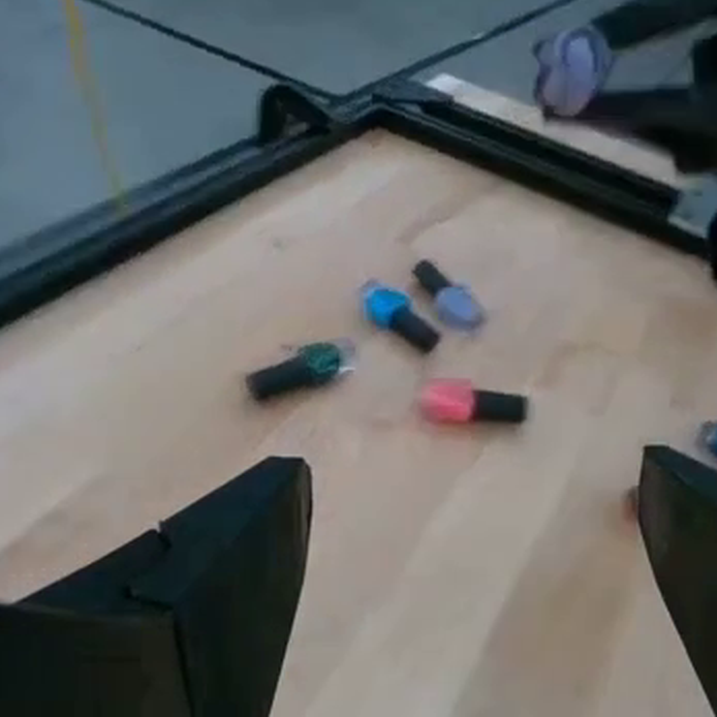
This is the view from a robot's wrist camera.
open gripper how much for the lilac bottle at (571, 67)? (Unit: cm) around 2.5 centimeters
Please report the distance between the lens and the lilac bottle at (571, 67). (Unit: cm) around 22.7 centimeters
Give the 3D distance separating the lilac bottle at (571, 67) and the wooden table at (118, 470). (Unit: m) around 0.257 meters
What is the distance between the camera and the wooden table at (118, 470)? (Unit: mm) around 310 millimeters
